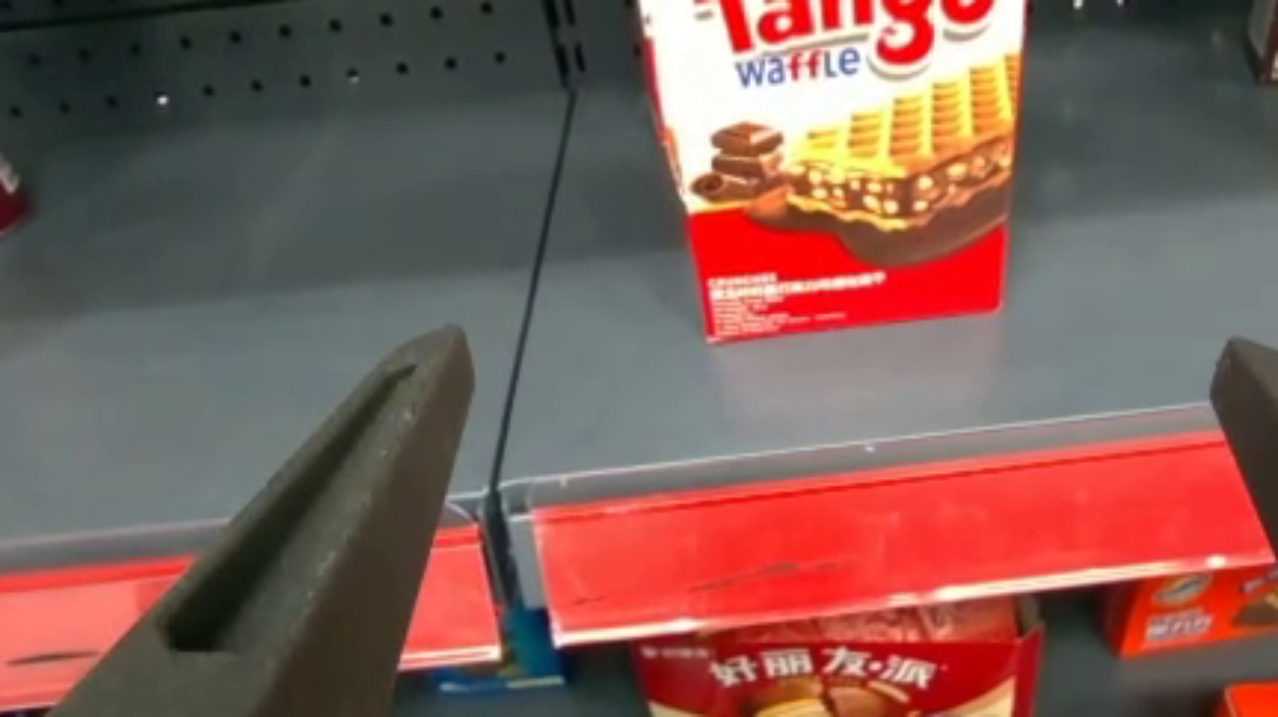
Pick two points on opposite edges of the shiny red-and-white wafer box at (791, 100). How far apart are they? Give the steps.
Actual size ≈ 10.7 cm
Opposite edges: (653, 100), (1018, 100)
Size in the image = 1018 − 653 = 365 px
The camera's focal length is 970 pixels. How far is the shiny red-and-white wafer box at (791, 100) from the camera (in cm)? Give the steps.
Distance from the camera = focal length × actual size / size in the image = 970 × 10.7 / 365 = 28.4 cm
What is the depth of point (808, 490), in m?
0.267
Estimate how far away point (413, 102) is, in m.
0.485
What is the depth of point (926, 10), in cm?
26.2
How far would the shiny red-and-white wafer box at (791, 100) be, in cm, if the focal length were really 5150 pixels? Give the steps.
Distance from the camera = focal length × actual size / size in the image = 5150 × 10.7 / 365 = 151.0 cm
